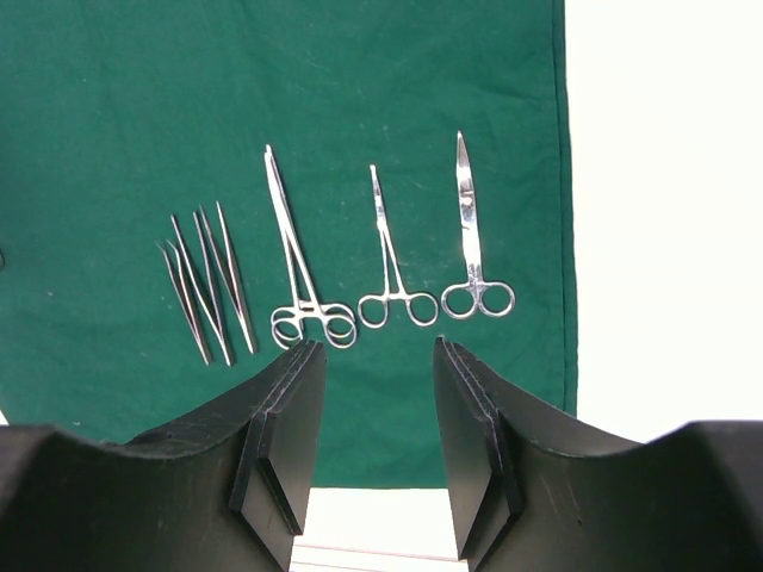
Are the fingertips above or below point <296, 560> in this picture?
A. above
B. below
A

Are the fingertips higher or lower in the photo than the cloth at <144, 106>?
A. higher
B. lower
B

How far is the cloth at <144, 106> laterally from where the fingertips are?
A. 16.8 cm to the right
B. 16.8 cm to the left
B

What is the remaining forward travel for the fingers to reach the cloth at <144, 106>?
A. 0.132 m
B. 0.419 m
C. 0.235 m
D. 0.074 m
C

